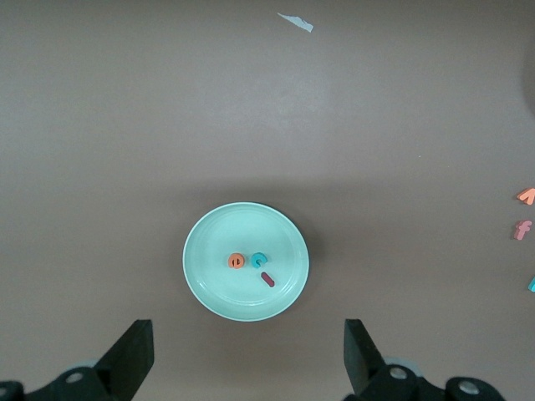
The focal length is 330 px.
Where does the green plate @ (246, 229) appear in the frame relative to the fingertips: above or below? above
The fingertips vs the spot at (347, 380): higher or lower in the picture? higher
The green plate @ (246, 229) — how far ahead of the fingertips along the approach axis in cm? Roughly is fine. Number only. 35
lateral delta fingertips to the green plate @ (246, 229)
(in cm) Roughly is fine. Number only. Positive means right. -3
